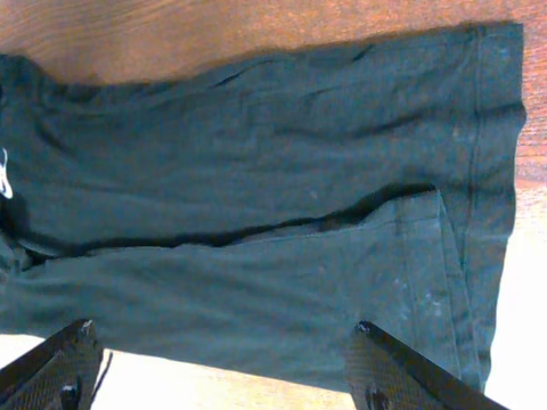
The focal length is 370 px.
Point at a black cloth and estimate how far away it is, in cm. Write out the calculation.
Pixel: (262, 203)
Edges: (211, 71), (213, 366)
Size in pixels = √((213 − 211)² + (366 − 71)²) = 295 px
Actual size ≈ 24.2 cm
Depth = focal length × actual size ÷ size in pixels = 370 × 24.2 ÷ 295 = 30.4 cm
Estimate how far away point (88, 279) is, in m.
0.342
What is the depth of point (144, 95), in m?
0.320
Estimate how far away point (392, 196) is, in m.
0.254
